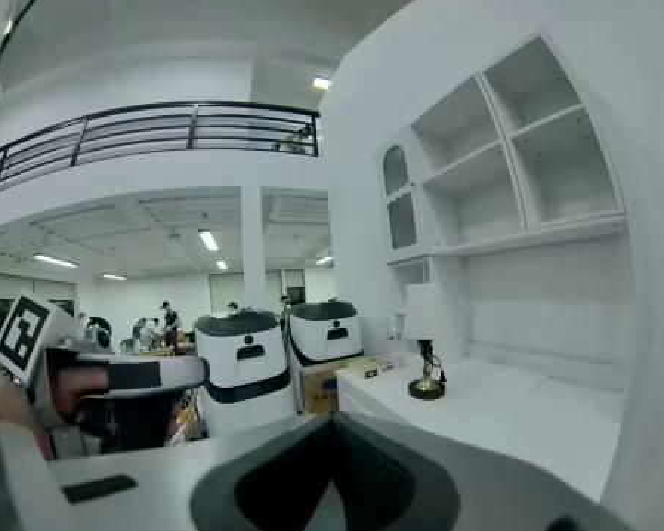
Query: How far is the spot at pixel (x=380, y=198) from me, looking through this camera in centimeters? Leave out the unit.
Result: 124.2
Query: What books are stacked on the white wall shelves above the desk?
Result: There are no books there; the open shelves look empty.
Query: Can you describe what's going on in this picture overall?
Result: This is a wide-angle view inside a large, mostly white indoor space, with a white desk and built-in shelves on the right and two white machines with dark tops near the middle. A railed upper level runs across the upper left, and a few people are visible in the background below it. Parts of a gripper fill the bottom of the frame.
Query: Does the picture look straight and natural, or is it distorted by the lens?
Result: Distorted, with a curved fisheye look.
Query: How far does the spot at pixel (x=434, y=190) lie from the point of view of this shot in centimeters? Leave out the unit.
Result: 99.2
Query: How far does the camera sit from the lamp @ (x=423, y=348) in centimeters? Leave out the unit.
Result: 69.2
